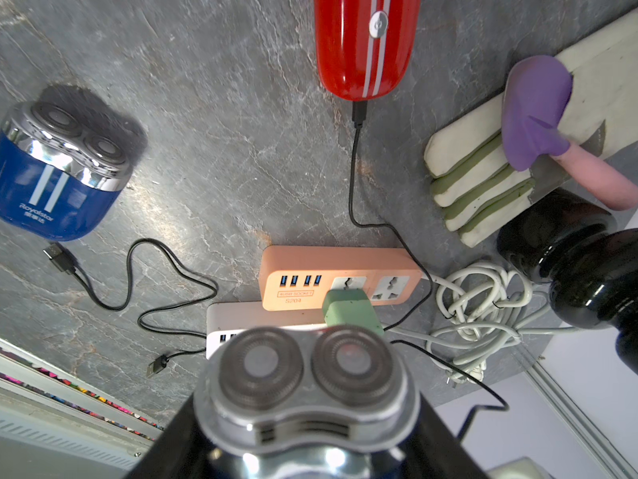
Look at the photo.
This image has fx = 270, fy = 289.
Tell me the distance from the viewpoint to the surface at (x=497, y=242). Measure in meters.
0.338 meters.
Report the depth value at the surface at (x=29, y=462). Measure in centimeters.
32.5 centimeters.
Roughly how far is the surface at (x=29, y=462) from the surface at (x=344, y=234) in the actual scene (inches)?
19.5 inches.
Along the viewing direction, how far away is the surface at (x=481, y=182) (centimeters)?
25.0 centimeters.
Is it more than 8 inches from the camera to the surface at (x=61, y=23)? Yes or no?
No.
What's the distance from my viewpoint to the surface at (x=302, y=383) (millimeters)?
62 millimeters.
